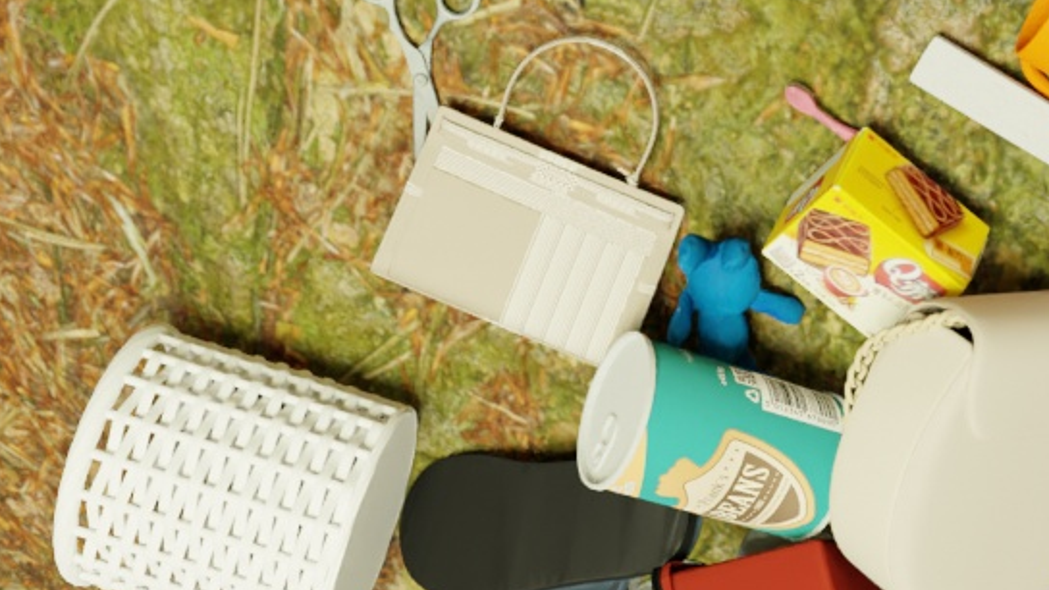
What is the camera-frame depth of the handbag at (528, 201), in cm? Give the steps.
Opposite edges: (613, 42), (496, 326)
Actual size parallel to the image plane ≈ 19.5 cm
Size in the image = √((613 − 496)² + (326 − 42)²) = 307 px
Focal length ≈ 1770 px
Depth = focal length × actual size ÷ size in the image = 1770 × 19.5 ÷ 307 = 112.4 cm
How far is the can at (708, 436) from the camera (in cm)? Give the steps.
Opposite edges: (583, 407), (832, 472)
Actual size parallel to the image plane ≈ 16.2 cm
Size in the image = √((832 − 583)² + (472 − 407)²) = 257 px
Depth = focal length × actual size ÷ size in the image = 1770 × 16.2 ÷ 257 = 111.6 cm
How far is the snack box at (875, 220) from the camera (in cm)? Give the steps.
Opposite edges: (814, 173), (961, 294)
Actual size parallel to the image plane ≈ 11.7 cm
Size in the image = √((961 − 814)² + (294 − 173)²) = 190 px
Depth = focal length × actual size ÷ size in the image = 1770 × 11.7 ÷ 190 = 109.0 cm
